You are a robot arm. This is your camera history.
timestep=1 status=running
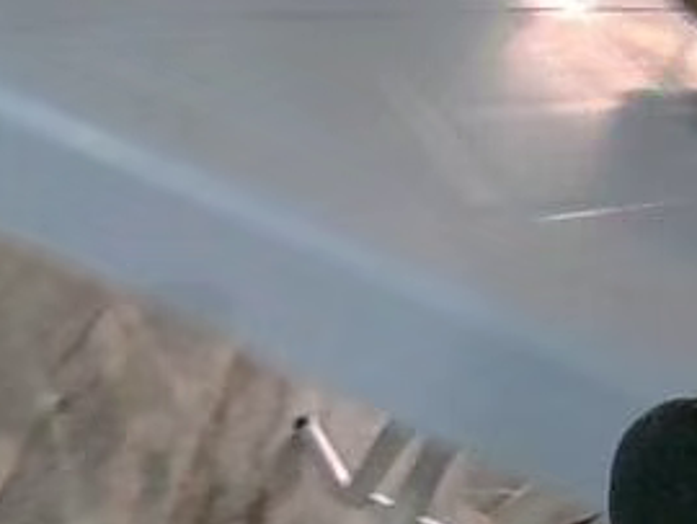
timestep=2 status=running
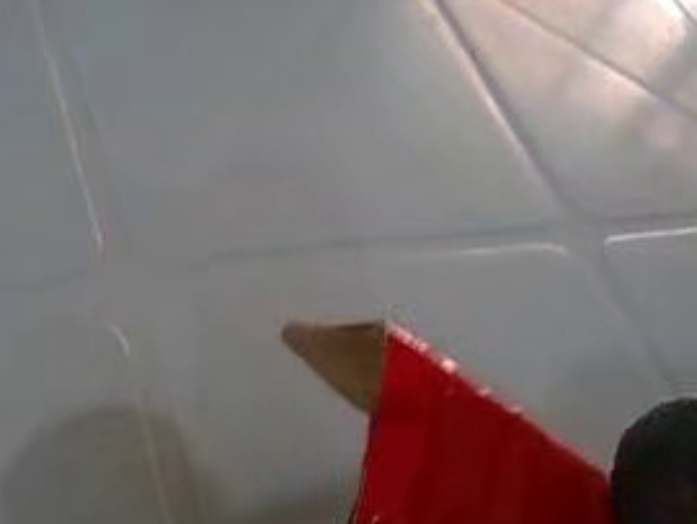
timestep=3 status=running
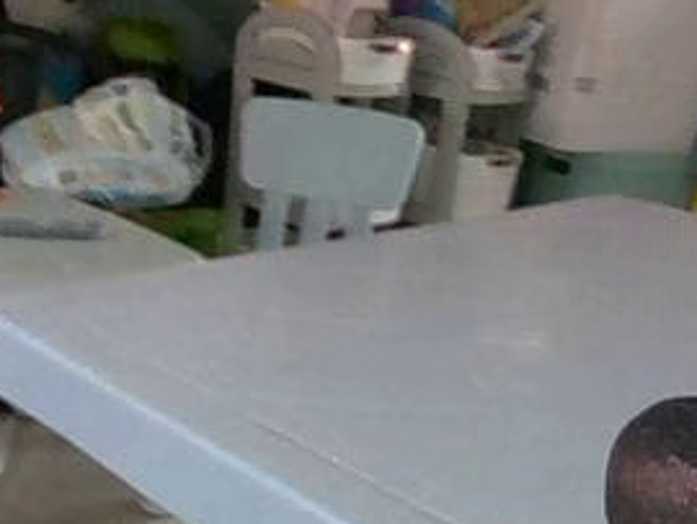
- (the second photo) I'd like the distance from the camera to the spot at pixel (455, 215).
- Approx. 21.5 centimetres
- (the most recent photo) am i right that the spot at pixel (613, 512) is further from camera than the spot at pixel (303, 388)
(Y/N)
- N
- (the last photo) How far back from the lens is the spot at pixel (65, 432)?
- Approx. 49.3 centimetres
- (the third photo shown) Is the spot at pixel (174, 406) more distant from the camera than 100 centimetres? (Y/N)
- N
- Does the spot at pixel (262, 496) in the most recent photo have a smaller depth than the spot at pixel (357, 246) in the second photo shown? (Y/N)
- N
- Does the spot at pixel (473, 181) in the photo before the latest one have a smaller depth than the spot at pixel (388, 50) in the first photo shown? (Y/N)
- Y
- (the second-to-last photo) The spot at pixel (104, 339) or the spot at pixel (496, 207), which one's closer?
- The spot at pixel (104, 339)
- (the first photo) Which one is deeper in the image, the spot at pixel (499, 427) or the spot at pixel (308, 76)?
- The spot at pixel (308, 76)
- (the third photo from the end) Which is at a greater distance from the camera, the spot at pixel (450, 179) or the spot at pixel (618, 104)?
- The spot at pixel (618, 104)
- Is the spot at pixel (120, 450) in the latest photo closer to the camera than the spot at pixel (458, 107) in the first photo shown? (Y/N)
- N
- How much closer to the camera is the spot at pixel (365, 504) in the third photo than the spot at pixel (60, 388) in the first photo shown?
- 75.3 centimetres
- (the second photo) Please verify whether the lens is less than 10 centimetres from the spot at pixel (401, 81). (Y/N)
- N
